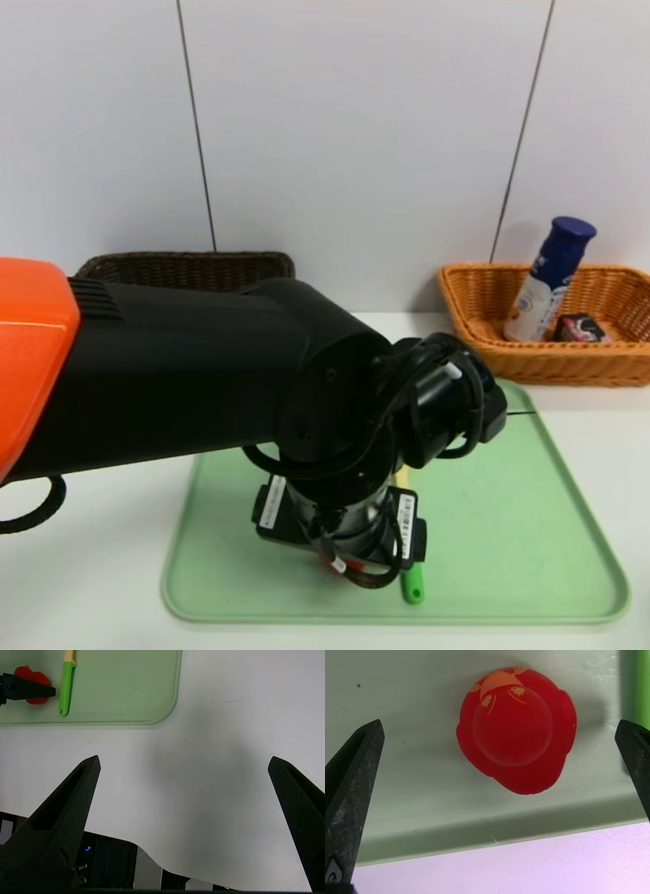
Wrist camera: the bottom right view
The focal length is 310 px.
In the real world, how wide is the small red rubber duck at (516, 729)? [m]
0.048 m
